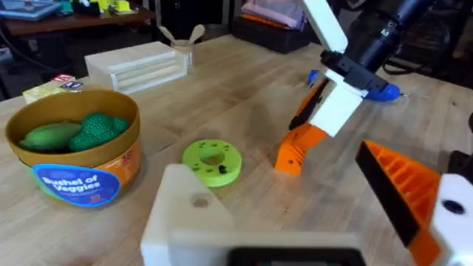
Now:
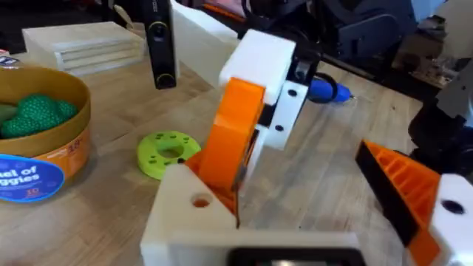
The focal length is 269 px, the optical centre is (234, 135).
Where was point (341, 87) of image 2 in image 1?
[390, 85]
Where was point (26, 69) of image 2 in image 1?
[87, 91]
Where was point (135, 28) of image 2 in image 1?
[178, 45]
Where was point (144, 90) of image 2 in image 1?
[188, 102]
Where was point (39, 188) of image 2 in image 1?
[100, 194]
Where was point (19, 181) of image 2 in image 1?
[84, 188]
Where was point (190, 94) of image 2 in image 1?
[230, 103]
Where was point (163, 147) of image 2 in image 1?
[205, 155]
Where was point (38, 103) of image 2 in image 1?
[97, 121]
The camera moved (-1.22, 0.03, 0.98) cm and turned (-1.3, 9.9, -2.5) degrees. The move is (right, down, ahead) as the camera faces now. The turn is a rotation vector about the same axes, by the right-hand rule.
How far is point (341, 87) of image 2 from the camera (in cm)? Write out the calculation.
In image 1: (390, 85)
Lens distortion: small
Without the rotation = (390, 85) rotated by (1.3, -9.9, 2.5) degrees = (335, 88)
Parallax in x = 335 - 341 = -6 px, too small to triangulate
Depth by eye ≈ 65.3 cm
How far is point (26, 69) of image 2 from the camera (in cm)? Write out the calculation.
In image 1: (87, 91)
Lens distortion: small
Without the rotation = (87, 91) rotated by (1.3, -9.9, 2.5) degrees = (21, 71)
Parallax in x = 21 - 26 = -5 px, too small to triangulate
Depth by eye ≈ 31.8 cm
